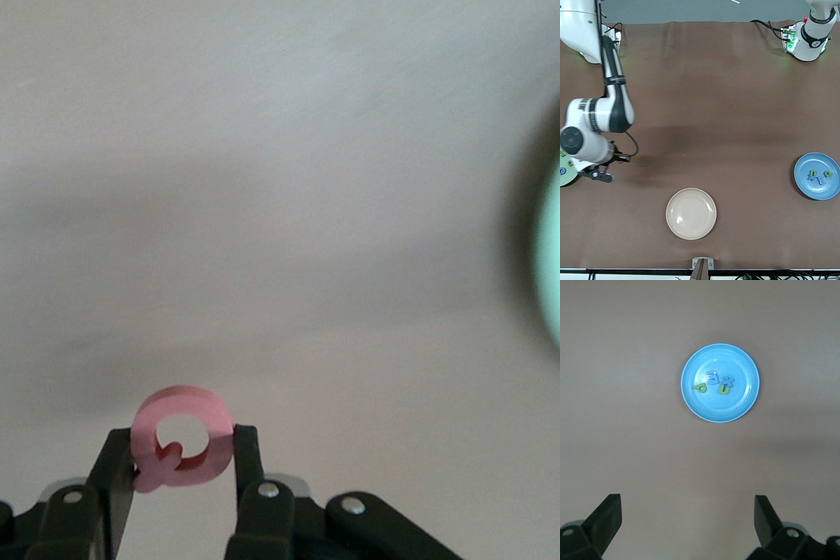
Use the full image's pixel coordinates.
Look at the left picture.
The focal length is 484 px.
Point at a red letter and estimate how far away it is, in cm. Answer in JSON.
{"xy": [182, 400], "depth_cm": 14.5}
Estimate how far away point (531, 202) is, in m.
0.24
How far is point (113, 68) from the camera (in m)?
0.23
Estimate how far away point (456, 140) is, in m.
0.24
